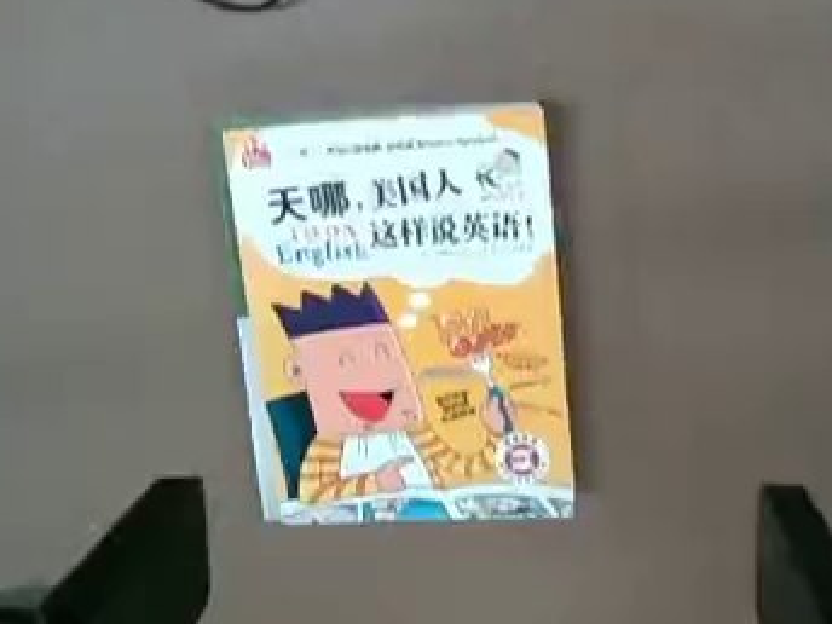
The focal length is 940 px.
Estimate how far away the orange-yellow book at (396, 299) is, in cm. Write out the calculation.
Physical size ≈ 23.8 cm
Opposite edges: (382, 118), (413, 518)
Size in pixels = √((413 - 382)² + (518 - 118)²) = 401 px
Depth = focal length · physical size / size in pixels = 940 · 23.8 / 401 = 55.8 cm
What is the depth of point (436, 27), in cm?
52.5
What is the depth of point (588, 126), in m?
0.527
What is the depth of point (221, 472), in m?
0.582
